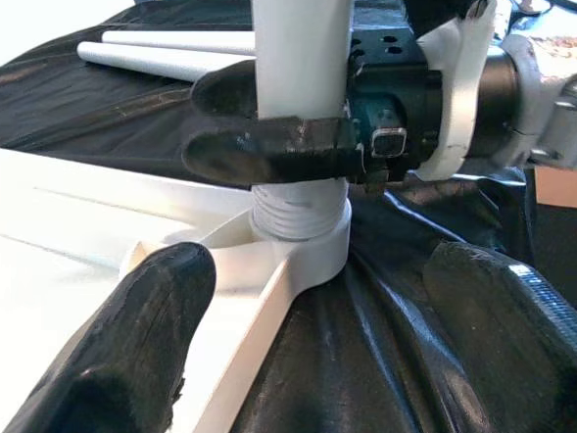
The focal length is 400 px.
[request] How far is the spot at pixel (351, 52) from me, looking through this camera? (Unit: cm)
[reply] 15.2 cm
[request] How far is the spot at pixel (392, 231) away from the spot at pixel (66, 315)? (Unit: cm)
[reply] 19.2 cm
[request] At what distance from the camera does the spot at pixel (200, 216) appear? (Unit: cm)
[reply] 24.2 cm
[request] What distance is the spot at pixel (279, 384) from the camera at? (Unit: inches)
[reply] 6.7 in
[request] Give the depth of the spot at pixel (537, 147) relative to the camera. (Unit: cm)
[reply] 16.5 cm
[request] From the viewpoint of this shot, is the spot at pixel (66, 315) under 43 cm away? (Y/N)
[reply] Y
